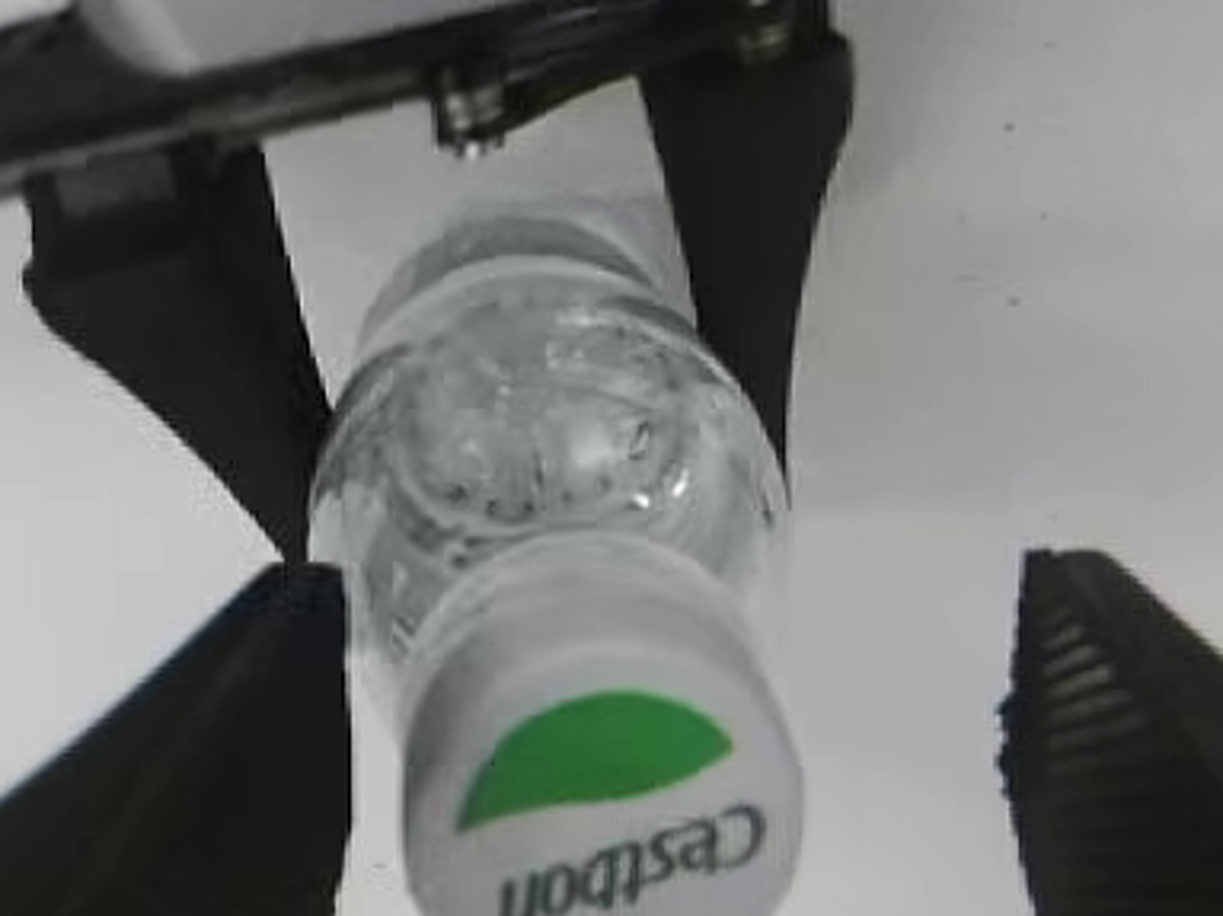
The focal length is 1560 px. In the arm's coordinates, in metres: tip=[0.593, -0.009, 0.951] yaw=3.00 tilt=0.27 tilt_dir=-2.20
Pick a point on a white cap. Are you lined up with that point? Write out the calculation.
White cap: pixel (605, 789)
Going straight down, the gripper lands at: (691, 679)
Error right in the image: about -0.007 m
Error up in the image: about -0.006 m
Image right, in the arm's axes = (cos(yaw), sin(yaw)) = (cos(3.00), sin(3.00)) = (-0.990, 0.141)
Image up, in the arm's axes = (-sin(yaw), cos(yaw)) = (-0.141, -0.990)
Move = error right * image right + error up * image up = -0.007 * (-0.990, 0.141) + (-0.006) * (-0.141, -0.990) = (0.008, 0.005) m
Target = tip + move = (0.593, -0.009) + (0.008, 0.005) = (0.601, -0.004) m
Length of the move = sqrt(0.008^2 + 0.005^2) = 0.009 m
Lined up (within 0.02 m)? 0.009 < 0.02, so yes
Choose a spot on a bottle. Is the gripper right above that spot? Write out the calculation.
Bottle: pixel (547, 505)
Going straight down, the gripper lands at: (691, 679)
Error right in the image: about -0.008 m
Error up in the image: about 0.003 m
Image right, in the arm's axes = (cos(yaw), sin(yaw)) = (cos(3.00), sin(3.00)) = (-0.990, 0.141)
Image up, in the arm's axes = (-sin(yaw), cos(yaw)) = (-0.141, -0.990)
Move = error right * image right + error up * image up = -0.008 * (-0.990, 0.141) + 0.003 * (-0.141, -0.990) = (0.007, -0.004) m
Target = tip + move = (0.593, -0.009) + (0.007, -0.004) = (0.600, -0.013) m
Length of the move = sqrt(0.007^2 + (-0.004)^2) = 0.008 m
Lined up (within 0.02 m)? 0.008 < 0.02, so yes
